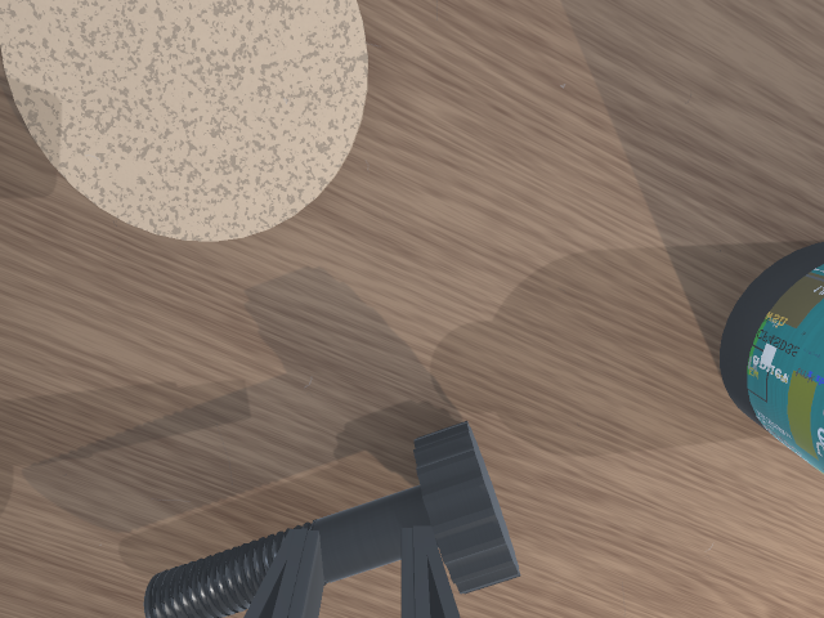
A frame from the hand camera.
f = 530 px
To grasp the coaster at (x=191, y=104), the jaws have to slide left.
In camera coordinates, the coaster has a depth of 5.9 inches.
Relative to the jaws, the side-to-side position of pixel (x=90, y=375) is 3.8 inches left.
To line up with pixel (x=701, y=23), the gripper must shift right.
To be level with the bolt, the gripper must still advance 1.8 inches.
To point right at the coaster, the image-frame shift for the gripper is up.
